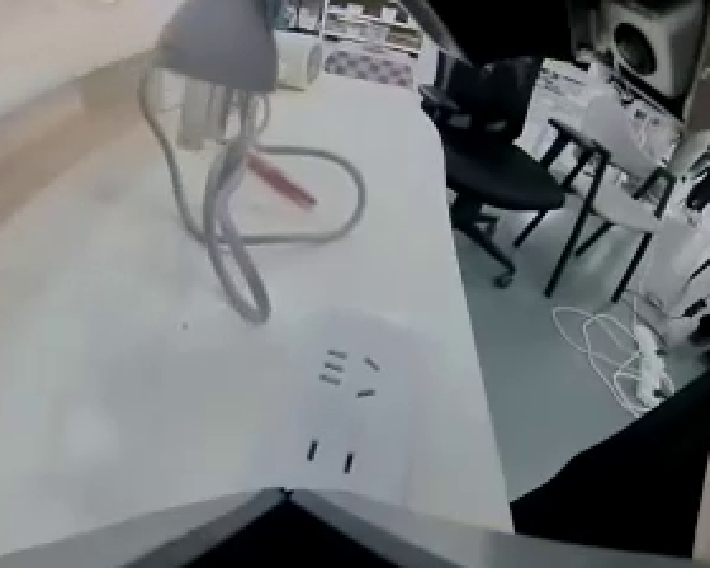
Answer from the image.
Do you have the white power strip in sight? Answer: yes
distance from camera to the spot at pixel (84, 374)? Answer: Measured from the camera, the spot at pixel (84, 374) is 14.7 cm away.
